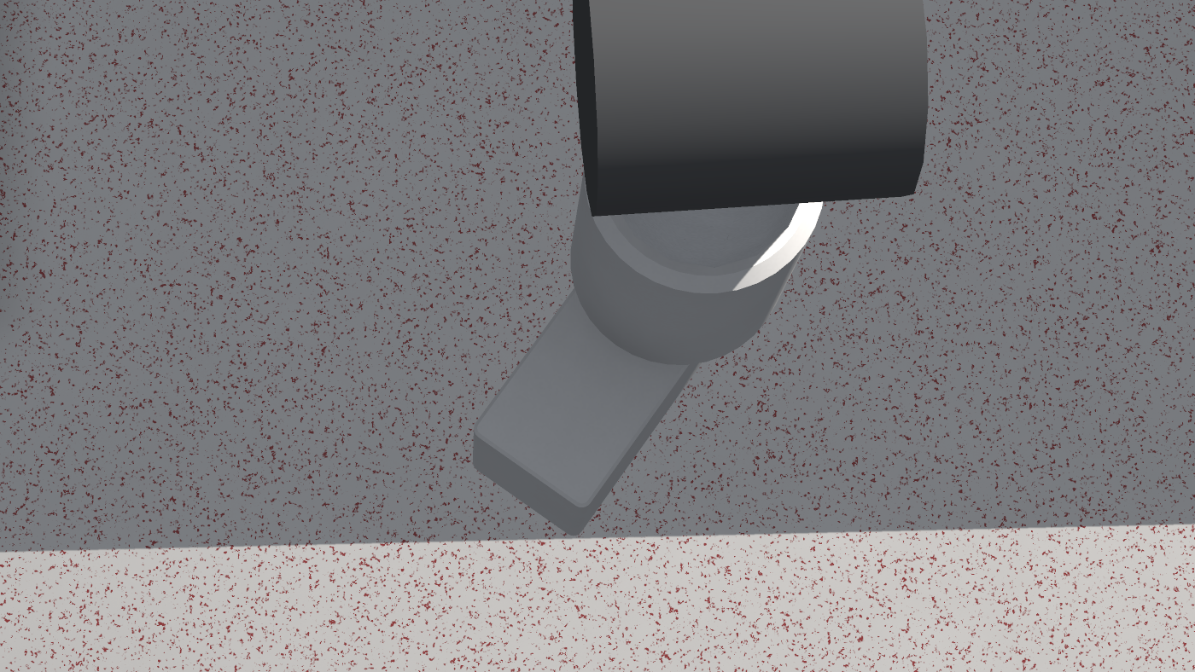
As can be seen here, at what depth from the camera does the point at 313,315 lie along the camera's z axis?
5.264 feet

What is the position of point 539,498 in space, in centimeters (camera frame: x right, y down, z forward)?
(-1.4, 3.9, 62.2)

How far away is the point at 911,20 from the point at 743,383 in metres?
1.167

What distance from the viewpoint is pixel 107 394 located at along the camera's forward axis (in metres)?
1.588

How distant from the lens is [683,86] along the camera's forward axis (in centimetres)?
44.4

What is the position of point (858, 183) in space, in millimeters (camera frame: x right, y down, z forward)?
(47, -27, 461)

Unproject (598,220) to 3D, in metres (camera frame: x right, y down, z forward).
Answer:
(0.000, -0.024, 0.537)

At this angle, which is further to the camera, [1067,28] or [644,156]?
[1067,28]

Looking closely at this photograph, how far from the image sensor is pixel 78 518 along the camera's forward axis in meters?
1.572

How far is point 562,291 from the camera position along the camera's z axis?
5.299ft

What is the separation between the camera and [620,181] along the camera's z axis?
452 millimetres

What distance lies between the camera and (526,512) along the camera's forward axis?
5.205 ft

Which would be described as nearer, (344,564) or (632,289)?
(632,289)

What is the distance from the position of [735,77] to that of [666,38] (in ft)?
0.045

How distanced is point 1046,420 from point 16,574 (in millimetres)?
644

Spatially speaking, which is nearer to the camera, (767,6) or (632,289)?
(767,6)

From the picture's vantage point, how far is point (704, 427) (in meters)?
1.603

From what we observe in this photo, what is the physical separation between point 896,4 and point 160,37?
124.1 cm

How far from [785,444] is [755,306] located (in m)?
1.046

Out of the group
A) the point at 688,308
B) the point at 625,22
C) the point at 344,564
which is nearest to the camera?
the point at 625,22

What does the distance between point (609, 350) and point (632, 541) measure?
0.988 meters

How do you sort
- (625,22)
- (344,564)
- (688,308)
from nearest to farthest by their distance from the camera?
(625,22) < (688,308) < (344,564)

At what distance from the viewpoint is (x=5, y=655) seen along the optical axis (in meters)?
1.554
